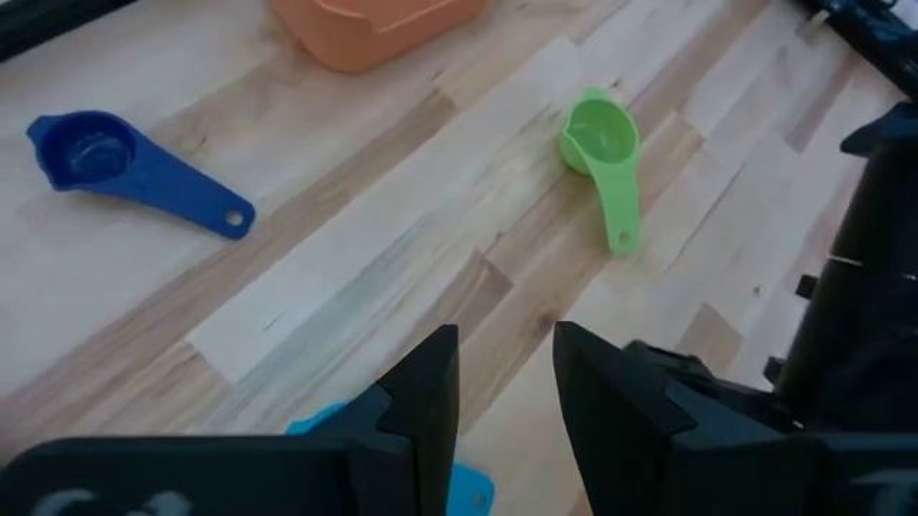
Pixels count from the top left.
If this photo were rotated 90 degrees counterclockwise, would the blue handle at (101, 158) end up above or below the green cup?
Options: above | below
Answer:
below
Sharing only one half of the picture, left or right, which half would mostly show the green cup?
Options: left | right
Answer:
right
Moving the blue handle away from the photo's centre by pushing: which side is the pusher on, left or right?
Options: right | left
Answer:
right
